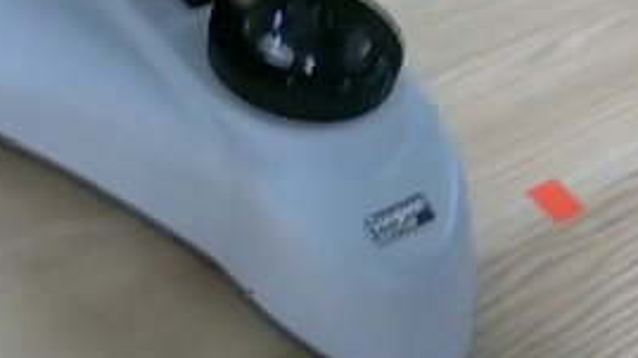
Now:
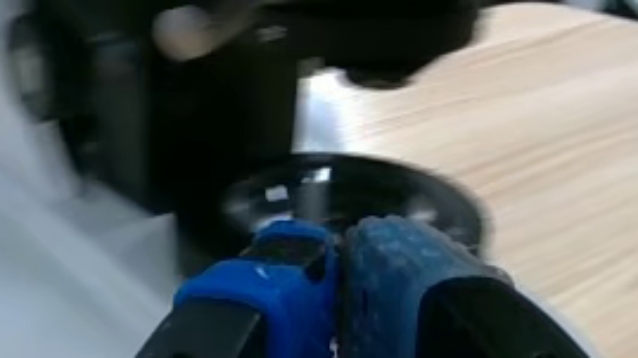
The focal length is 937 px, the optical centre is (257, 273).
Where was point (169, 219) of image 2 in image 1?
[205, 13]
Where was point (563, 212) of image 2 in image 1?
out of view
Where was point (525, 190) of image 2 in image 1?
out of view
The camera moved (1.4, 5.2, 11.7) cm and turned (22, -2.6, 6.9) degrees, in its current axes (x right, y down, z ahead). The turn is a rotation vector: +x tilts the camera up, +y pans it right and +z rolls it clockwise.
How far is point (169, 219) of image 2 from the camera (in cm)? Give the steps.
In image 1: (205, 13)
Lens distortion: small
Corrected for the turn = (205, 13) rotated by (-22, 2.6, -6.9) degrees = (240, 384)
Shift in y = 384 - 219 = 165 px
Pixels from centre = 384 - 273 = 111 px
Depth = (focal length · move down - pixels from centre · move ahead) / shift = (937 · 5.2 - 111 · 11.7) / 165 = (4872.4 - 1298.7) / 165 = 3573.7 / 165 = 21.7 cm
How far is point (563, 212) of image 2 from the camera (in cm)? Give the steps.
In image 1: out of view, so can't triangulate
Depth ≈ 39.5 cm
